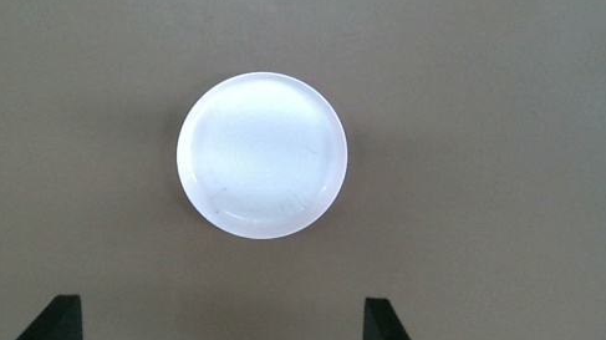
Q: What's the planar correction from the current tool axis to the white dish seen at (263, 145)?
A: 0.019m to the right / 0.004m up
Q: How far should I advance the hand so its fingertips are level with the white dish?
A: approx. 0.373m
